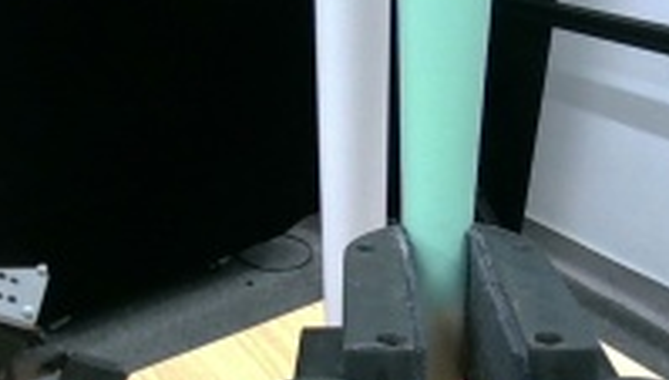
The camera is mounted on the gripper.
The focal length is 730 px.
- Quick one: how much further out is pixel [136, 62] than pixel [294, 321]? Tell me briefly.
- Roughly 0.81 metres.
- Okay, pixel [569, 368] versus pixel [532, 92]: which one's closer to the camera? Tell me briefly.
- It's pixel [569, 368].
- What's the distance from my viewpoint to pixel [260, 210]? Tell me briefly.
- That's 1.77 metres.
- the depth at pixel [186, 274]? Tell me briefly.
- About 1.90 metres.
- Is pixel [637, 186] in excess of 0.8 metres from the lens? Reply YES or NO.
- YES.
